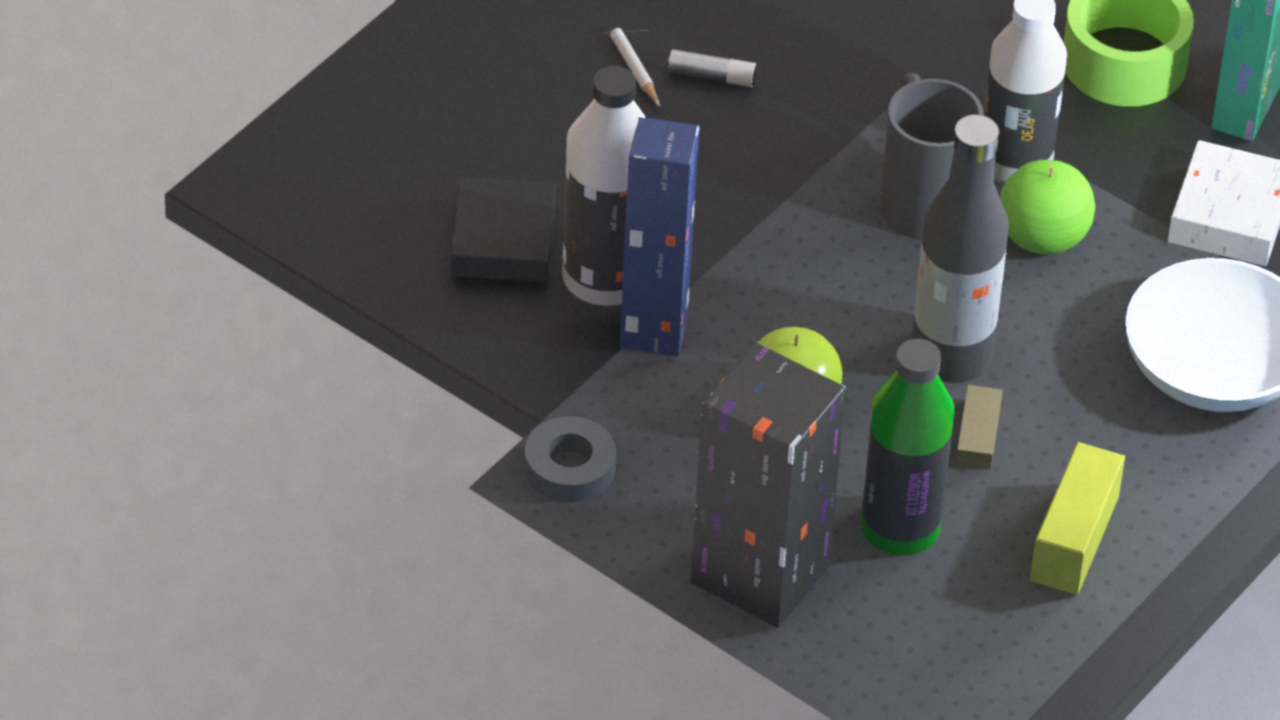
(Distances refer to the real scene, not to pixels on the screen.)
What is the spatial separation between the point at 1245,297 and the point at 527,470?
0.552 meters

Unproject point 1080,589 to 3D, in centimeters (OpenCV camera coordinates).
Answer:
(30.9, 16.1, 383.0)

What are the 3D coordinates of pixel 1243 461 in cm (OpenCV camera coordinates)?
(43.3, 7.3, 391.5)

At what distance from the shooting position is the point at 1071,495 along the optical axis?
382.6cm

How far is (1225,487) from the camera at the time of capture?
3898 millimetres

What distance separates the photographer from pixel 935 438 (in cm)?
375.9

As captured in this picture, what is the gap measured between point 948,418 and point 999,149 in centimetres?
37.5

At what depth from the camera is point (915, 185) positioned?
4.011 metres

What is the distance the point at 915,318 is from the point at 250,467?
3.743 feet

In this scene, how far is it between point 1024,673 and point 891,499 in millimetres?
153

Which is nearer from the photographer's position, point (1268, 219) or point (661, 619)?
point (1268, 219)

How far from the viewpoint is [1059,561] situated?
380.6 centimetres

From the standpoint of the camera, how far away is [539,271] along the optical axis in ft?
13.128

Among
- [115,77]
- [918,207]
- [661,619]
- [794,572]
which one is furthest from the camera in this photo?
[115,77]

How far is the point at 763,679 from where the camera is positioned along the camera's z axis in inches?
188.50

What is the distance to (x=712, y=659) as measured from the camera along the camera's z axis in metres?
4.801

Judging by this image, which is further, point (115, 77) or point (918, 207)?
point (115, 77)
